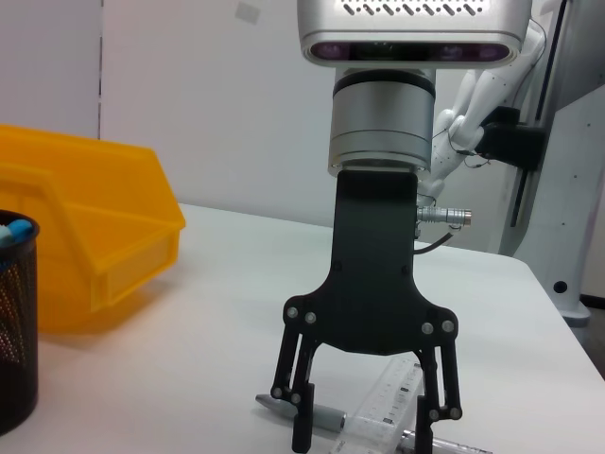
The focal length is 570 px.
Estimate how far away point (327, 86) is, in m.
0.763
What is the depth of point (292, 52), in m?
0.757
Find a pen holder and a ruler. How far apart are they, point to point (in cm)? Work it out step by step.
Pen holder: pixel (17, 257), depth ≈ 28.9 cm
Ruler: pixel (385, 415), depth ≈ 34.5 cm
Difference across the image ≈ 21.5 cm
Depth difference = 34.5 - 28.9 = 5.6 cm
Distance = sqrt(difference across the image^2 + depth difference^2) = sqrt(21.5^2 + 5.6^2) = 22.2 cm
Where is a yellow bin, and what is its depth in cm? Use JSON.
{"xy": [99, 198], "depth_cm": 51.2}
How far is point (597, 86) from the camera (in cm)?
179.4
